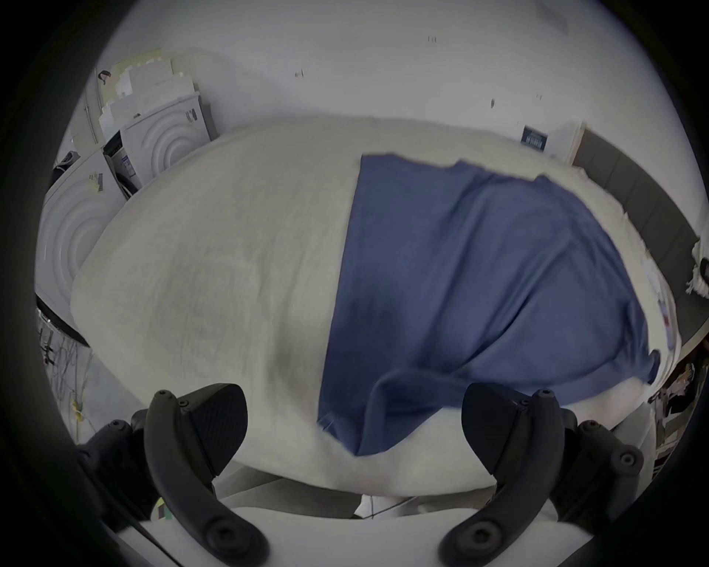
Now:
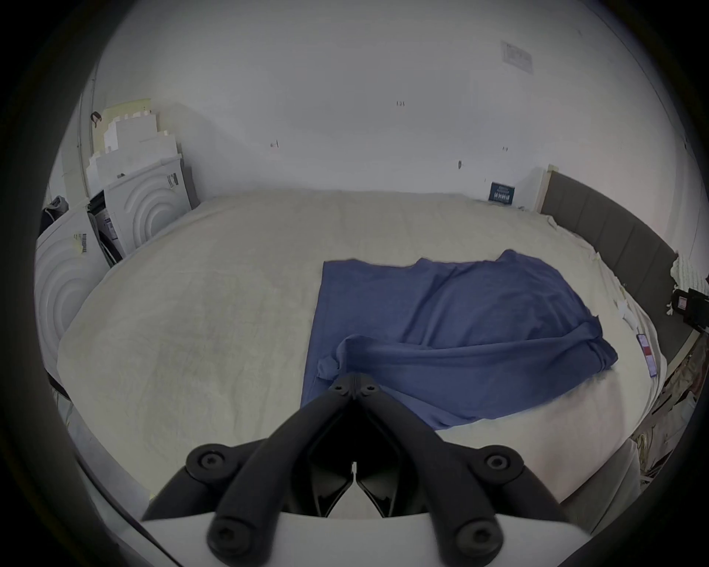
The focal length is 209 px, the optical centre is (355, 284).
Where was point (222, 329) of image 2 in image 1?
[251, 210]
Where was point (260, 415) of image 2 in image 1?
[291, 280]
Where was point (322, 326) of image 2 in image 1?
[363, 200]
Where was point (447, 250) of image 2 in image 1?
[483, 165]
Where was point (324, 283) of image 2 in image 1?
[362, 170]
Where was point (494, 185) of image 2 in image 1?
[527, 129]
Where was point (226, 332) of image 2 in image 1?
[256, 212]
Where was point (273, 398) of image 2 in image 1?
[308, 261]
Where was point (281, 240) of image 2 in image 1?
[313, 145]
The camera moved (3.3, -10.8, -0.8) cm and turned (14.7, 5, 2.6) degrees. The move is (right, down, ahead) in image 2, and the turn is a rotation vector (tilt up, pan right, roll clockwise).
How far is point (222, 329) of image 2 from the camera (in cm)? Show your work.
In image 1: (251, 210)
Lens distortion: too large to triangulate
Depth by eye: about 30.2 cm
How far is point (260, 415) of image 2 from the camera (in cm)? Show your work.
In image 1: (291, 280)
Lens distortion: too large to triangulate
Depth by eye: about 20.5 cm
